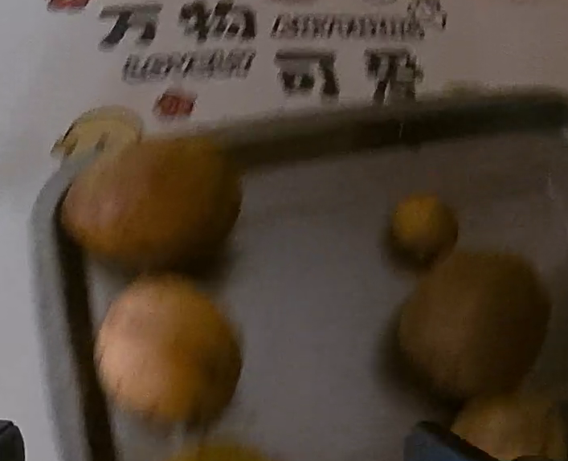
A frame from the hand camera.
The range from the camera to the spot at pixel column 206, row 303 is 8 inches.
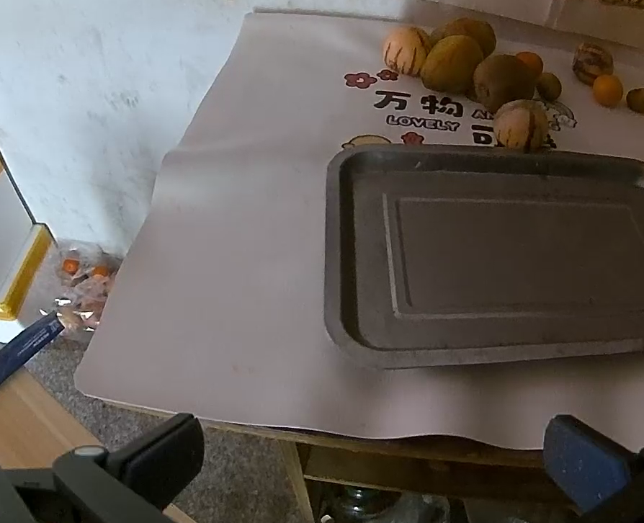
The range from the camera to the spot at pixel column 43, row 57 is 28 inches.
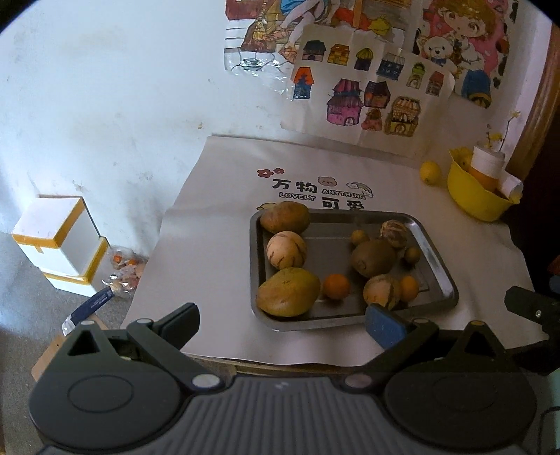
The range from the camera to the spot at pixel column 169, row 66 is 18 inches.
